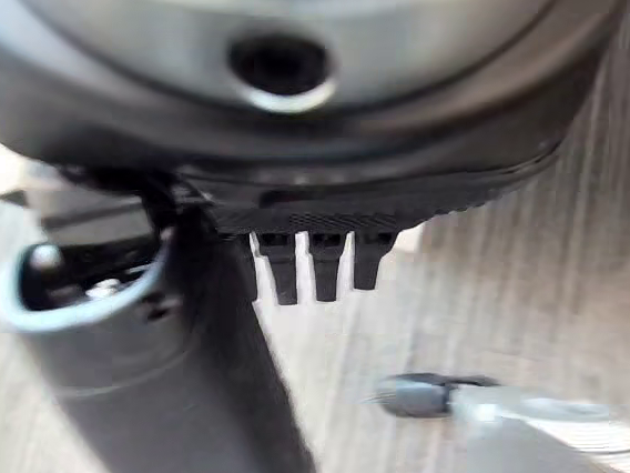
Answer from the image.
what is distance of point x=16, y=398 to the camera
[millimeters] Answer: 702
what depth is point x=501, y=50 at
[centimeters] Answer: 4.8
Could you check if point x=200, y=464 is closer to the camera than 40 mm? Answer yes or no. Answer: No
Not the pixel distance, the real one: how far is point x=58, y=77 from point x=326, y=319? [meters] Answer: 0.607
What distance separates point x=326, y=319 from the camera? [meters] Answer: 0.624
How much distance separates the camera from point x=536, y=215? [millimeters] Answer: 592
